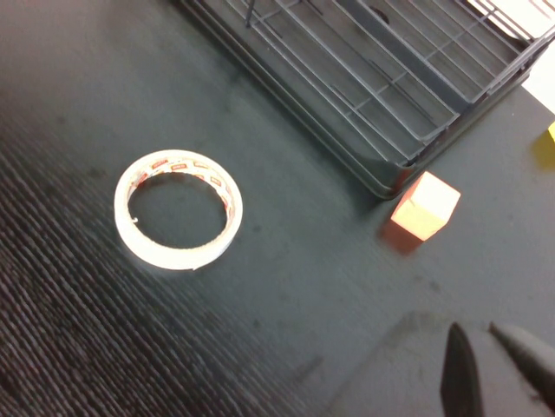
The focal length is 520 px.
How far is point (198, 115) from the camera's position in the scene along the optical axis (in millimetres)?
457

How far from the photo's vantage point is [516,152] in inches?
21.81

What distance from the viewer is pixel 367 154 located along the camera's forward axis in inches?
18.27

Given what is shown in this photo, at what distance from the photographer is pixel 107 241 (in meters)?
0.38

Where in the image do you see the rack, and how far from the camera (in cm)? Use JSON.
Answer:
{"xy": [347, 96], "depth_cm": 50.4}

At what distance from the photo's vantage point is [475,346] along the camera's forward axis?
0.330ft

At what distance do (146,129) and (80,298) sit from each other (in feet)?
0.49

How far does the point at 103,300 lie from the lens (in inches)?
14.20

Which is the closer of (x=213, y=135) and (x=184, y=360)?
(x=184, y=360)

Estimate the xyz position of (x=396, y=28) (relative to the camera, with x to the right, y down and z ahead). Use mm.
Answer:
(132, -208, 576)

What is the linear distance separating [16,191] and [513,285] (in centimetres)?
41.7

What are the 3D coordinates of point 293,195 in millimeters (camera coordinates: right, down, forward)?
(15, -21, 449)

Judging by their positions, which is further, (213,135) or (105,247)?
(213,135)

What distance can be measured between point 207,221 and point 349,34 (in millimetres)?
272

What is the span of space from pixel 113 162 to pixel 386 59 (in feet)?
0.99

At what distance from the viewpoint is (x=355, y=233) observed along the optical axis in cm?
45.0

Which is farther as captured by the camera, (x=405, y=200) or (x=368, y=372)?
(x=405, y=200)

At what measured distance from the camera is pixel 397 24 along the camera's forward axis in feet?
1.90
